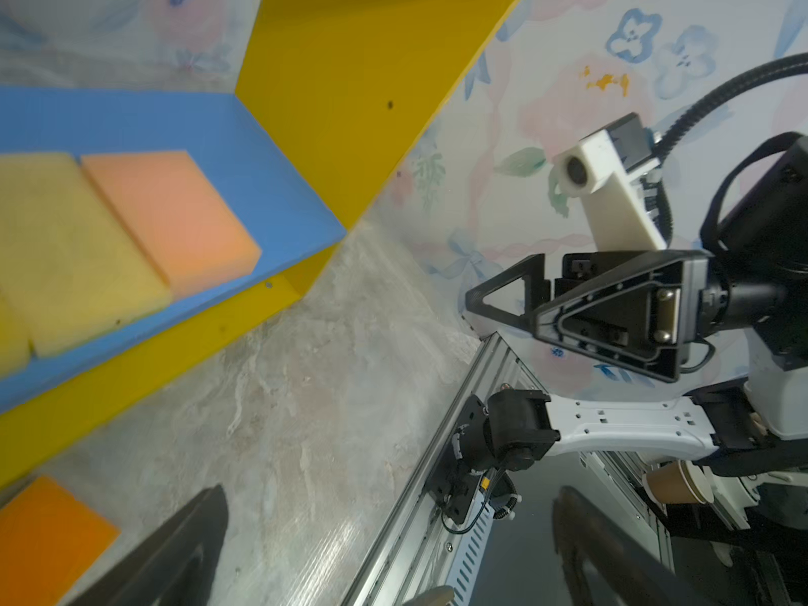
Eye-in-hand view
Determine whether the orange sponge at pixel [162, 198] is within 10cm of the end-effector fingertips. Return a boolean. False
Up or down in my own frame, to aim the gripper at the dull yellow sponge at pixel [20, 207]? up
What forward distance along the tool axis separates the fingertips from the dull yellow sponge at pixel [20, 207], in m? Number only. 0.138
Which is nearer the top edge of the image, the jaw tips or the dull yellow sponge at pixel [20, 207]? The dull yellow sponge at pixel [20, 207]
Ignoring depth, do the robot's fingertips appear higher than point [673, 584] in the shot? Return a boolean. True
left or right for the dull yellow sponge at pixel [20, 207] left
